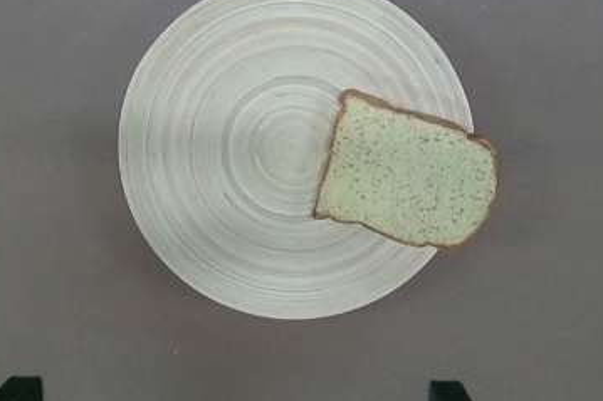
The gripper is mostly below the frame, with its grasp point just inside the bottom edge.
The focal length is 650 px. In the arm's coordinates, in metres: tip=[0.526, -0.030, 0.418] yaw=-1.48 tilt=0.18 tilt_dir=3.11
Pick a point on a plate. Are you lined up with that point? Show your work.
Plate: at (232, 96)
Going straight down, the gripper lands at: (278, 94)
Gap right in the picture ≈ -0.040 m
Gap up in the picture ≈ 0.000 m
Picture right, in the arm's axes = (cos(yaw), sin(yaw)) = (cos(-1.48), sin(-1.48)) = (0.091, -0.996)
Picture up, in the arm's axes = (-sin(yaw), cos(yaw)) = (0.996, 0.091)
Move = gap right × picture right + gap up × picture up = -0.040 × (0.091, -0.996) + 0.000 × (0.996, 0.091) = (-0.004, 0.040) m
Goal = tip + move = (0.526, -0.030) + (-0.004, 0.040) = (0.522, 0.010) m
Distance to move = √((-0.004)² + 0.040²) = 0.040 m
Lined up (within 0.02 m)? 0.040 ≥ 0.02, so no
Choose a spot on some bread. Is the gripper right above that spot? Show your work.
Bread: at (407, 177)
Going straight down, the gripper lands at: (278, 94)
Gap right in the picture ≈ 0.107 m
Gap up in the picture ≈ -0.065 m
Picture right, in the arm's axes = (cos(yaw), sin(yaw)) = (cos(-1.48), sin(-1.48)) = (0.091, -0.996)
Picture up, in the arm's axes = (-sin(yaw), cos(yaw)) = (0.996, 0.091)
Move = gap right × picture right + gap up × picture up = 0.107 × (0.091, -0.996) + (-0.065) × (0.996, 0.091) = (-0.055, -0.112) m
Goal = tip + move = (0.526, -0.030) + (-0.055, -0.112) = (0.471, -0.142) m
Distance to move = √((-0.055)² + (-0.112)²) = 0.125 m
Lined up (within 0.02 m)? 0.125 ≥ 0.02, so no
